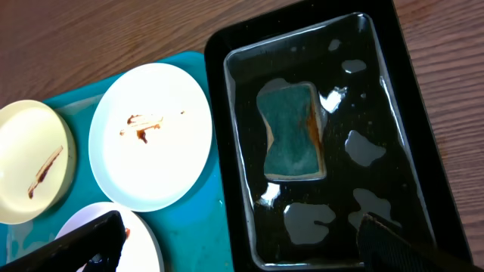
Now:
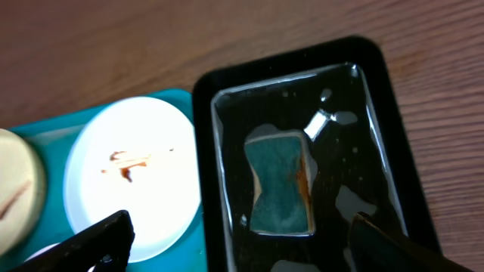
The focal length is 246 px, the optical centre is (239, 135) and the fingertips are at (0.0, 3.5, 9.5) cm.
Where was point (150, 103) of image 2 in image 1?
[161, 69]
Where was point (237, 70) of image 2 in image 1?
[246, 26]
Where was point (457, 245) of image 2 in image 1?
[466, 181]
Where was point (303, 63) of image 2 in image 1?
[312, 17]
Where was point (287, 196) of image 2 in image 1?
[298, 141]
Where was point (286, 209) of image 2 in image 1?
[298, 153]
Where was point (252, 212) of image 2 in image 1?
[266, 158]
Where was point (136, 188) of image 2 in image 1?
[152, 148]
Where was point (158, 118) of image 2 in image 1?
[169, 82]
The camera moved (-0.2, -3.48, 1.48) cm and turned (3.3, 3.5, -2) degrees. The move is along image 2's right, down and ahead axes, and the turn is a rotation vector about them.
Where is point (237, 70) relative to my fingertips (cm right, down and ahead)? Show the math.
In image 1: (246, 26)
Lens distortion: small
Without the rotation = (246, 26) rotated by (-3.3, -3.5, 2) degrees = (234, 43)
Shift in y = 43 − 70 = -27 px
Pixels from centre = 43 − 135 = -92 px
Depth = (focal length × move down − pixels from centre × move ahead) / shift = (246 × (-3.48) − (-92) × 1.48) / (-27) = (-856.08 − (-136.16)) / (-27) = -719.92 / (-27) = 26.7 cm
Right of the camera = (x − centre x) × depth / focal length = (237 − 239) × 26.7 / 246 = -0.2 cm
Down from the camera = (y − centre y) × depth / focal length = (70 − 135) × 26.7 / 246 = -7.1 cm
From the fingertips = (right, down, depth) − fingertips = (-0.2, -7.1, 26.7) − (0.0, 3.5, 9.5) = (-0.2, -10.6, 17.2) cm
Between the fingers? no
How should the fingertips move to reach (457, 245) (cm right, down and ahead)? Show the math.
In image 1: (466, 181)
Lens distortion: small
Without the rotation = (466, 181) rotated by (-3.3, -3.5, 2) degrees = (440, 200)
Shift in y = 200 − 245 = -45 px
Pixels from centre = 200 − 135 = 65 px
Depth = (focal length × move down − pixels from centre × move ahead) / shift = (246 × (-3.48) − 65 × 1.48) / (-45) = (-856.08 − 96.2) / (-45) = -952.28 / (-45) = 21.2 cm
Right of the camera ≈ 19.0 cm
Down from the camera ≈ 9.7 cm
From the fingertips = (right, down, depth) − fingertips = (19.0, 9.7, 21.2) − (0.0, 3.5, 9.5) = (19.0, 6.2, 11.7) cm
Between the fingers? no
